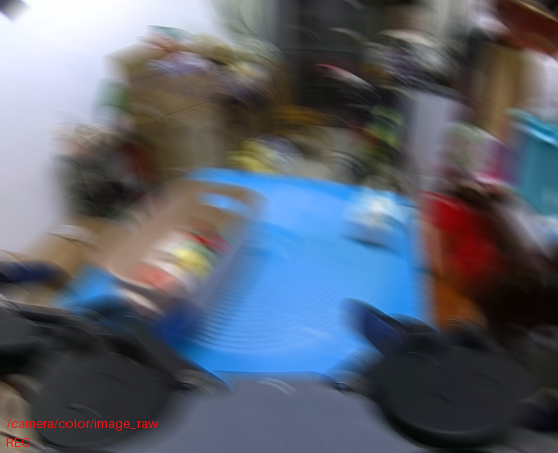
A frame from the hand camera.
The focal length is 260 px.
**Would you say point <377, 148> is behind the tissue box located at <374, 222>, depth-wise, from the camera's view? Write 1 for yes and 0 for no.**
1

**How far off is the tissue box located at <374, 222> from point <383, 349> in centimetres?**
~49.7 cm.

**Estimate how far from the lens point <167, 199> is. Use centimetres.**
~51.5 cm.

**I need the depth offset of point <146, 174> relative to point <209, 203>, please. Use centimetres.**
~67.6 cm.

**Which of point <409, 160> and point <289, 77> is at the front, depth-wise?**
Point <409, 160>.

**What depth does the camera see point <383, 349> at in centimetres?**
~7.2 cm.

